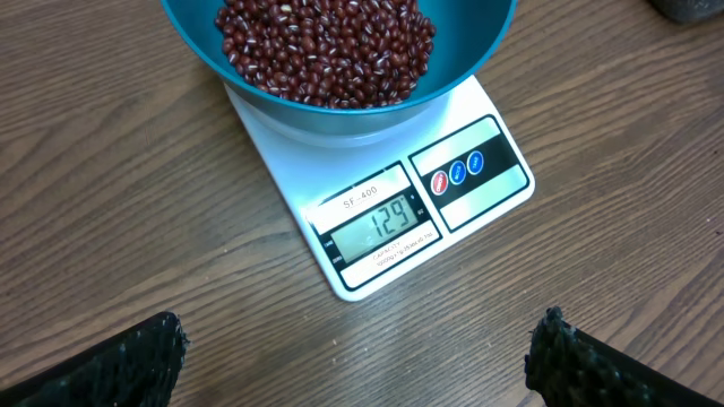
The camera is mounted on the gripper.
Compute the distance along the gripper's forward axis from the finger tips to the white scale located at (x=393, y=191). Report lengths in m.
0.137m
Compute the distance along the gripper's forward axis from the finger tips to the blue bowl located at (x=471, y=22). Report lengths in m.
0.157m
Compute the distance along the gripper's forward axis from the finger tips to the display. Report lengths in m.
0.123m
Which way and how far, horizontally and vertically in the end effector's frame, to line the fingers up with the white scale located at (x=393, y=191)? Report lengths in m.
Right 0.018m, down 0.020m
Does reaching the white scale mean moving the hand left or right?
Right
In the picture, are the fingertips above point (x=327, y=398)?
Yes
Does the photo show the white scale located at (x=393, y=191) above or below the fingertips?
Above
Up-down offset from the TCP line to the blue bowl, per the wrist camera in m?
Up 0.074m
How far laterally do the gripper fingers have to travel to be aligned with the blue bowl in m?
Right 0.060m
